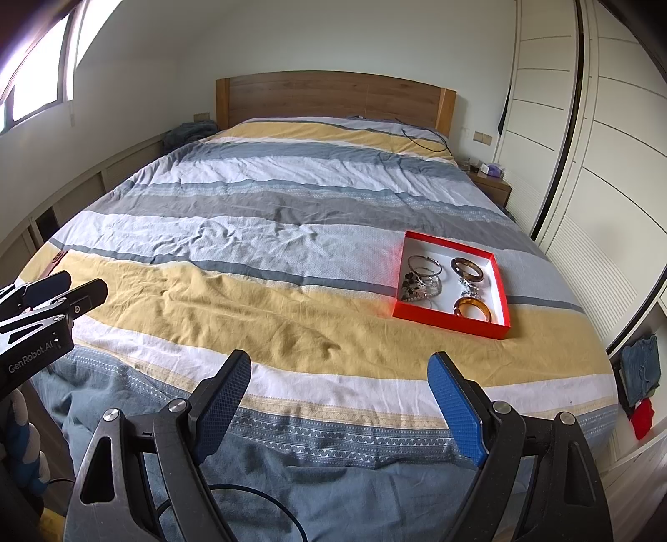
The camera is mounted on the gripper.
Q1. What's the range from the camera to point (560, 300)? No need to be exact.
A1. 44 cm

Q2. Estimate the distance between the camera and the striped duvet near (267, 316). No need to be exact.
A2. 36 cm

Q3. how far apart the striped duvet near (267, 316) and the red jewelry tray near (452, 323)
No need to be exact.
A3. 28 cm

Q4. How far back from the lens is point (359, 116)? No need to be exact.
A4. 159 cm

